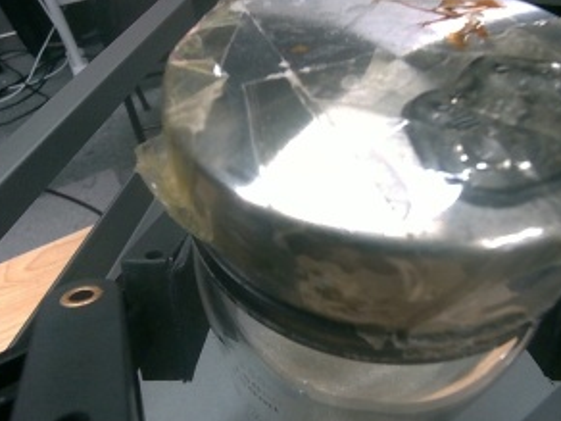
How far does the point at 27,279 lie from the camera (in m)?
0.308

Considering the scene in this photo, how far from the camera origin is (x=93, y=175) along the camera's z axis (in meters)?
1.446

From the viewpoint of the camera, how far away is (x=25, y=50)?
6.851 ft

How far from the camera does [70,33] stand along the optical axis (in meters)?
1.878

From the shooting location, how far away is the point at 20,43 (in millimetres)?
2059

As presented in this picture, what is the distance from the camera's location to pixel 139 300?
8.0cm

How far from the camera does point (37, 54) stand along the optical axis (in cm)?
202.3

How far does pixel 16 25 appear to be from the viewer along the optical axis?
75.74 inches

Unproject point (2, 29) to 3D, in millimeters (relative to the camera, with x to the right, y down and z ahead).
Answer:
(-1254, -821, 2004)

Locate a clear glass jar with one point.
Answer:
[389, 172]
